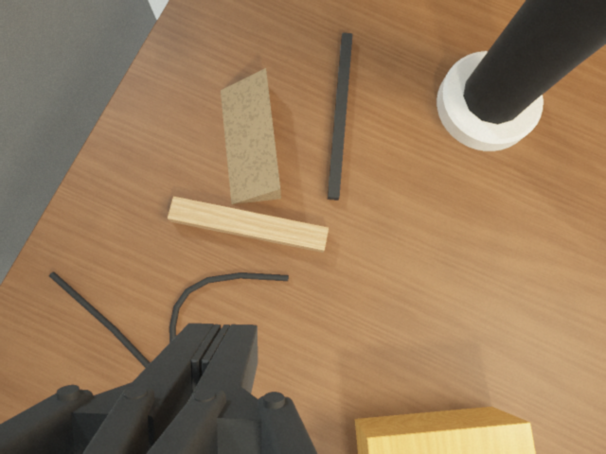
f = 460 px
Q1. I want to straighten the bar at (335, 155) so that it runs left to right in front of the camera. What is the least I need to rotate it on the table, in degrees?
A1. 85

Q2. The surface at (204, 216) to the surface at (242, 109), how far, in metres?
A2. 0.10

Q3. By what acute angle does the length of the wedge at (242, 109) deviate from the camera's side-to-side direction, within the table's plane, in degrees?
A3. 83

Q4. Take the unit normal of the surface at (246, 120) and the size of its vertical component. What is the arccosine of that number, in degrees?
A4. 35

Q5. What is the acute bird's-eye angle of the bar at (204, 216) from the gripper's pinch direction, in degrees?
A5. 10

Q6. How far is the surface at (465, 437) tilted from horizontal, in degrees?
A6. 0

